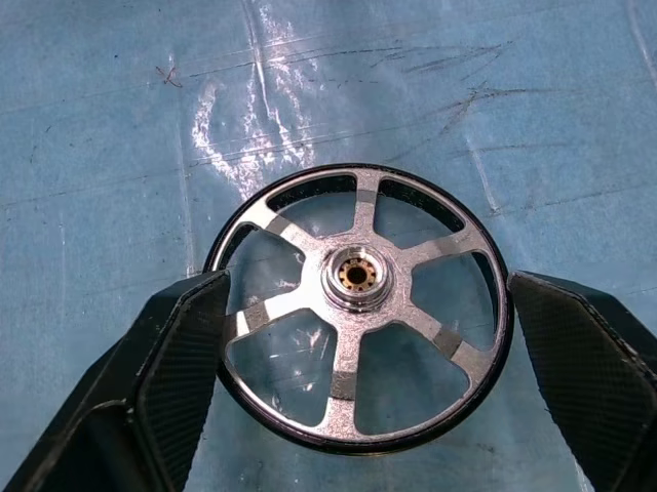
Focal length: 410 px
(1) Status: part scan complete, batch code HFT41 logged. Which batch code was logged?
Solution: The logged batch code is HFT41.
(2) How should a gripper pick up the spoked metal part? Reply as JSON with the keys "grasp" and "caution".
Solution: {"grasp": "close the fingers on opposite sides of the outer rim", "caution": "squeeze gently and avoid pressing on the center hub"}
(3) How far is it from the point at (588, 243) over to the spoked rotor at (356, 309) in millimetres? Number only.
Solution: 86
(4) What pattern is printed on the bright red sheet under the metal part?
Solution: The sheet is blue, with no printed pattern.
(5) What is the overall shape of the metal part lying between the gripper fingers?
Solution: It is round, like a wheel.
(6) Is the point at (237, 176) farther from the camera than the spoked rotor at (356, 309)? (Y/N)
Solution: Y
